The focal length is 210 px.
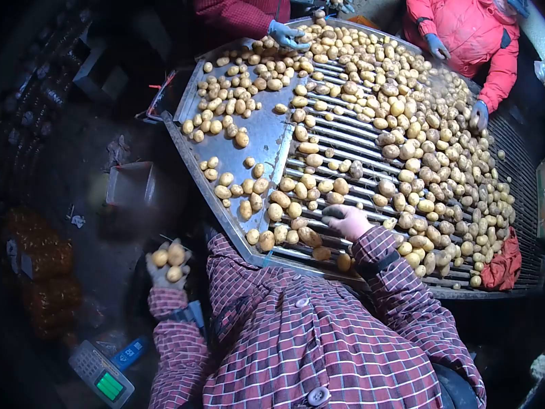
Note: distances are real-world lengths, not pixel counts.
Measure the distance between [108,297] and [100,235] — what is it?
0.541m

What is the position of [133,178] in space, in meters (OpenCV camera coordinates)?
(-0.651, -0.116, 0.815)

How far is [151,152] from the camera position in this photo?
53.76 inches

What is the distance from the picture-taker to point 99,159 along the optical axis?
1.313 metres

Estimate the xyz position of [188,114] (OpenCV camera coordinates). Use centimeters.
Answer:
(-29.7, -31.2, 64.1)

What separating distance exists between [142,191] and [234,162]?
21.19 inches

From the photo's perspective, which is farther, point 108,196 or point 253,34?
point 108,196

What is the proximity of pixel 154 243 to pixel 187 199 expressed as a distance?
0.570m

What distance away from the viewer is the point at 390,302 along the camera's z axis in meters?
0.315

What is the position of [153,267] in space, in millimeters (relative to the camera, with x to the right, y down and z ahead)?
(-288, 152, 428)

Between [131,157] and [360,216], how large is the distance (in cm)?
165.2

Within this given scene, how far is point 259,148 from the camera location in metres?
0.603

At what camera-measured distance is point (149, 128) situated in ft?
4.563

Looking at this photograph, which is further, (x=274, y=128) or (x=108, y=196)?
(x=108, y=196)

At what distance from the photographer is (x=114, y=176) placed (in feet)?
2.607

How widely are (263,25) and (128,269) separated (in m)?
1.761

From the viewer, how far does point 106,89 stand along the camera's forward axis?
1.226 metres

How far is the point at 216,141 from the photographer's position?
2.052ft

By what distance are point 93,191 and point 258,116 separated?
160.0 centimetres

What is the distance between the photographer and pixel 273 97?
628 mm
